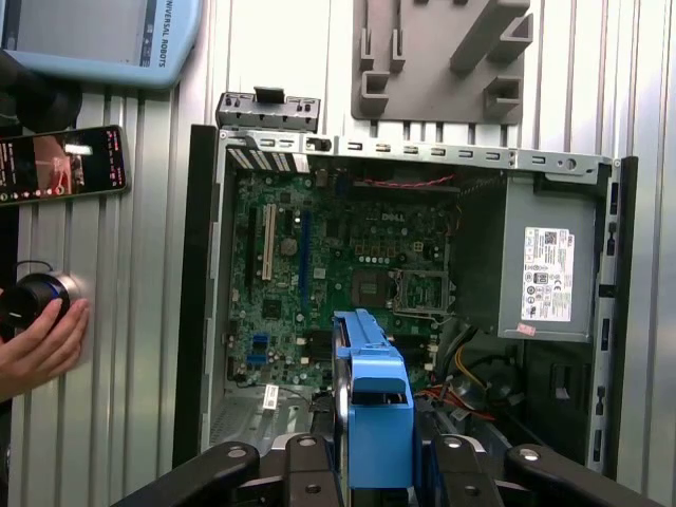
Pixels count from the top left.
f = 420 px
Of the spot at column 554, row 374 and the spot at column 410, row 29, which lies nearer to the camera?
the spot at column 554, row 374

Could you estimate how far the spot at column 482, row 335 is from the camera?
499 millimeters

Depth to the spot at column 374, row 221, please.
485 millimeters

Give me the direct distance from the spot at column 397, row 101 to the spot at column 410, row 29.
89 millimeters

If you stretched a string from the spot at column 554, row 374 straight to the spot at column 374, row 221, how long would it be?
240 millimeters

Is it the spot at column 397, row 101 or the spot at column 222, row 250 that's farther from the camera?
the spot at column 397, row 101

Measure the straight-line distance from the spot at column 210, row 166 to the spot at column 222, row 250.
86 millimeters

What's the z-distance of the spot at column 210, row 166 from the camera?
325 millimeters

